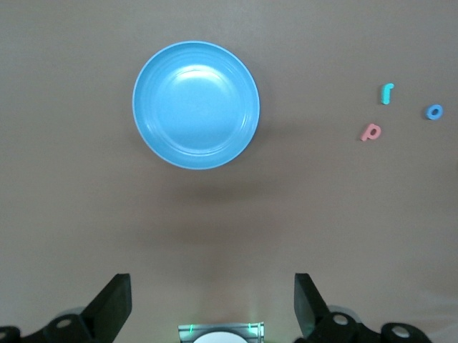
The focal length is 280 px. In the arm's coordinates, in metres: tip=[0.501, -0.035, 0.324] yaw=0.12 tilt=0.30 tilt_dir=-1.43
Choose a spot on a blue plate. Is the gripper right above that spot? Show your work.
Blue plate: at (196, 96)
Where the gripper would land: (223, 138)
Error right in the picture ≈ -0.040 m
Error up in the picture ≈ 0.069 m
Picture right, in the arm's axes = (cos(yaw), sin(yaw)) = (cos(0.12), sin(0.12)) = (0.993, 0.120)
Picture up, in the arm's axes = (-sin(yaw), cos(yaw)) = (-0.120, 0.993)
Move = error right · picture right + error up · picture up = -0.040 · (0.993, 0.120) + 0.069 · (-0.120, 0.993) = (-0.048, 0.064) m
Target = tip + move = (0.501, -0.035) + (-0.048, 0.064) = (0.453, 0.029) m
Distance to move = √((-0.048)² + 0.064²) = 0.080 m
Lined up (within 0.02 m)? 0.080 ≥ 0.02, so no
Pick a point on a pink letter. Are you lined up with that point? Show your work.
Pink letter: at (373, 131)
Where the gripper would land: (223, 138)
Error right in the picture ≈ 0.259 m
Error up in the picture ≈ 0.005 m
Picture right, in the arm's axes = (cos(yaw), sin(yaw)) = (cos(0.12), sin(0.12)) = (0.993, 0.120)
Picture up, in the arm's axes = (-sin(yaw), cos(yaw)) = (-0.120, 0.993)
Move = error right · picture right + error up · picture up = 0.259 · (0.993, 0.120) + 0.005 · (-0.120, 0.993) = (0.257, 0.036) m
Target = tip + move = (0.501, -0.035) + (0.257, 0.036) = (0.758, 0.001) m
Distance to move = √(0.257² + 0.036²) = 0.260 m
Lined up (within 0.02 m)? 0.260 ≥ 0.02, so no
